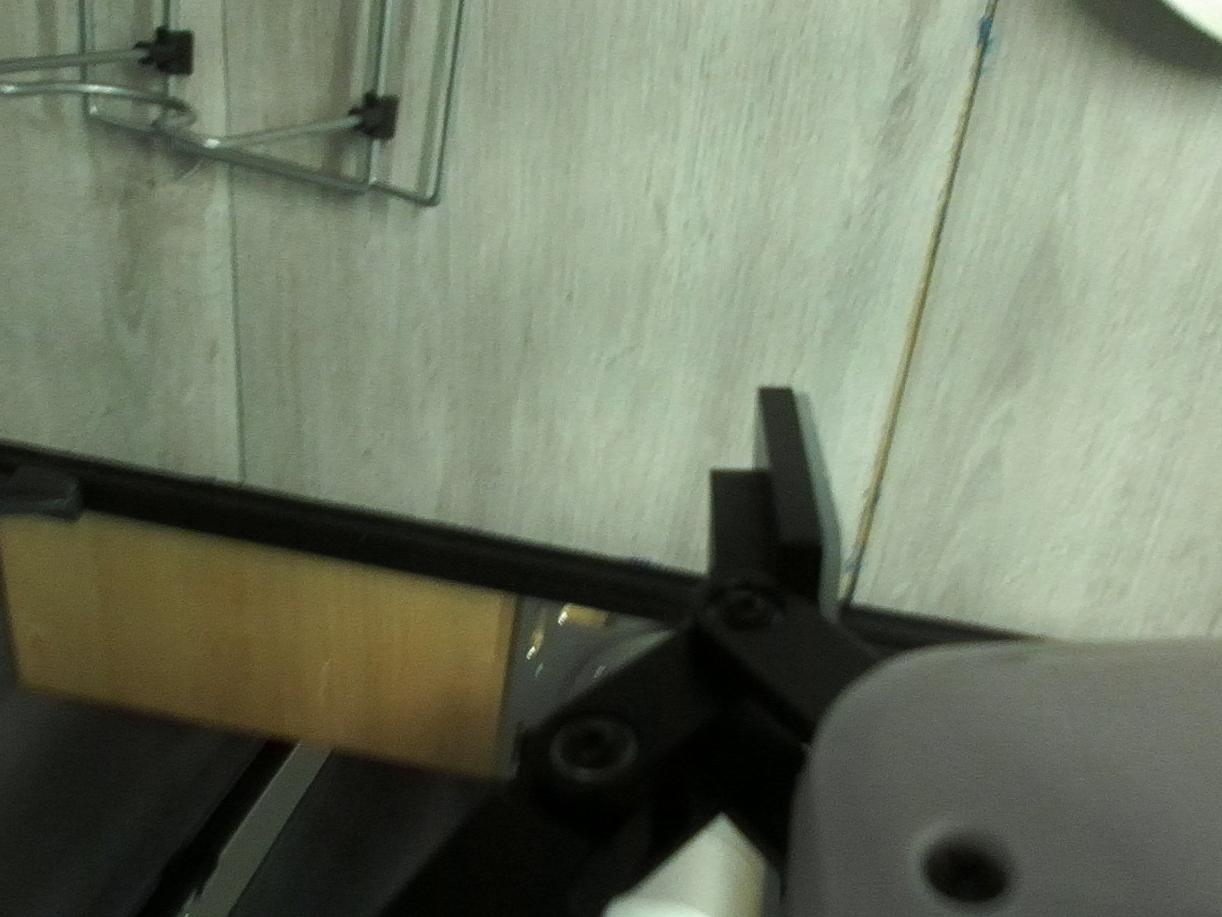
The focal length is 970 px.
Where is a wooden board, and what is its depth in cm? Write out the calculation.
Pixel: (192, 626)
Edges: (4, 590), (503, 687)
Size in the image = √((503 - 4)² + (687 - 590)²) = 508 px
Real size ≈ 28.5 cm
Depth = focal length · real size / size in the image = 970 · 28.5 / 508 = 54.4 cm
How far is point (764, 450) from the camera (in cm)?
12.6
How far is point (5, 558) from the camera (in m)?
0.525
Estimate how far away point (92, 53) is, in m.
0.411
